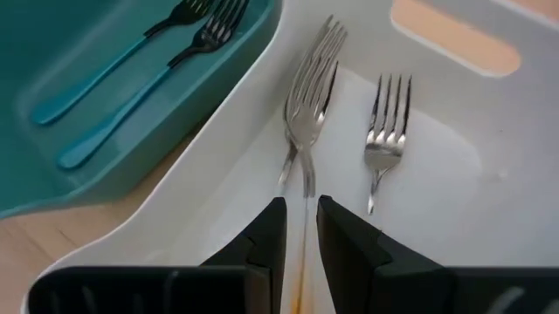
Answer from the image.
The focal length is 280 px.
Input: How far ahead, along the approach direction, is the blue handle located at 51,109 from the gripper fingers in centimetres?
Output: 11
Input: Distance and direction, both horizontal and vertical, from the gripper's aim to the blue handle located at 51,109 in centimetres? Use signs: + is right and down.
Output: -17, -2
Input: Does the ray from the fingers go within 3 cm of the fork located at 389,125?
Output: no
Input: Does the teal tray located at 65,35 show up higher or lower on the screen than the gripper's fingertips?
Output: higher
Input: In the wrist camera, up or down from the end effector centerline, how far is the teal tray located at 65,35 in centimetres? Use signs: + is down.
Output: -7
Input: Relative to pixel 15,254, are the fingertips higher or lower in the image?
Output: higher
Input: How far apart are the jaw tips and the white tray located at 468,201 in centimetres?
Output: 11
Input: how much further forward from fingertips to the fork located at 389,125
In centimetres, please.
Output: 7
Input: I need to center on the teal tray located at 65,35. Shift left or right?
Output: left
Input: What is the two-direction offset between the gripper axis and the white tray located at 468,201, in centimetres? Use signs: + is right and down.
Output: 10, 2
